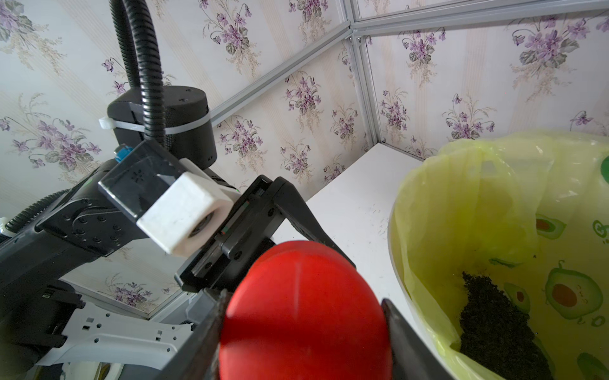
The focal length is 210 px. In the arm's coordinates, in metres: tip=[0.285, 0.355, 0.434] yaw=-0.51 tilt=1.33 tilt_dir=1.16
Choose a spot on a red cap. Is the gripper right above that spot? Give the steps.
Red cap: at (305, 327)
Spot straight below the gripper: (308, 310)
Gap right in the picture ≈ 0.005 m
Gap up in the picture ≈ -0.011 m
Picture right, in the arm's axes = (cos(yaw), sin(yaw)) = (cos(-0.51), sin(-0.51)) = (0.873, -0.488)
Picture up, in the arm's axes = (-sin(yaw), cos(yaw)) = (0.488, 0.873)
Move = gap right × picture right + gap up × picture up = 0.005 × (0.873, -0.488) + (-0.011) × (0.488, 0.873) = (-0.001, -0.012) m
New position = tip + move = (0.285, 0.355) + (-0.001, -0.012) = (0.284, 0.343) m
Distance to move = √((-0.001)² + (-0.012)²) = 0.012 m
Lined up (within 0.02 m)? 0.012 < 0.02, so yes
